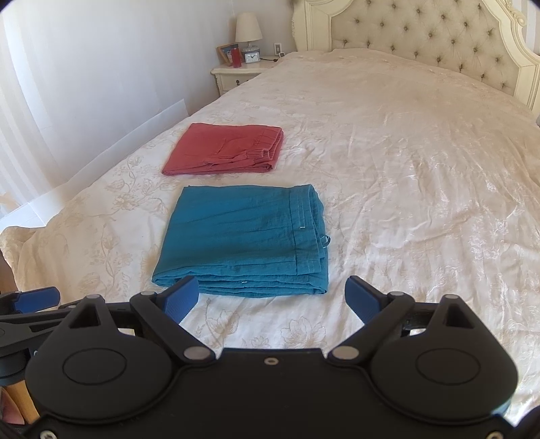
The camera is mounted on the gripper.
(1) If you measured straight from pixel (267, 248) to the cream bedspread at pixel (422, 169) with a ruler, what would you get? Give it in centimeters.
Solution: approx. 47.3 centimeters
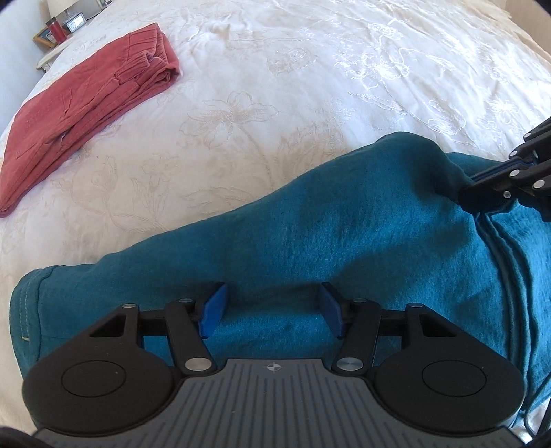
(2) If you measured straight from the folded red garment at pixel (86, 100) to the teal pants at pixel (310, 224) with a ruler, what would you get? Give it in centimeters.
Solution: approx. 29.7 centimeters
